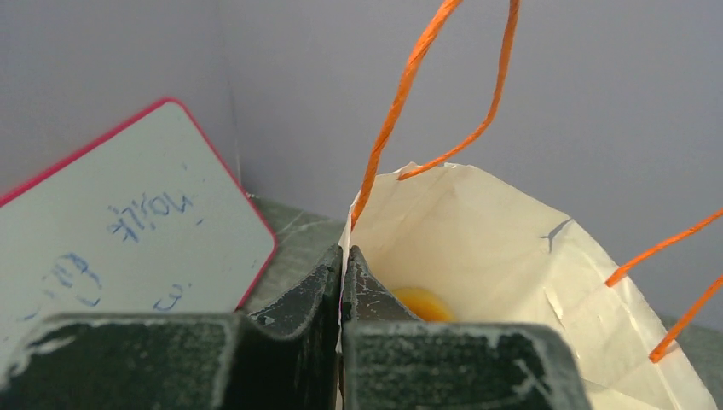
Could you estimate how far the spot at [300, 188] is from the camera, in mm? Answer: ~752 mm
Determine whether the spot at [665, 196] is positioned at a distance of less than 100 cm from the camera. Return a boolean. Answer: true
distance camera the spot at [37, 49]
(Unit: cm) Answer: ~33.6 cm
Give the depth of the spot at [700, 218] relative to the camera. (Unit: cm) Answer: ~55.0 cm
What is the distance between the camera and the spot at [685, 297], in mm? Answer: ~648 mm
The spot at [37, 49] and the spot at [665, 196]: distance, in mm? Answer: ~793 mm
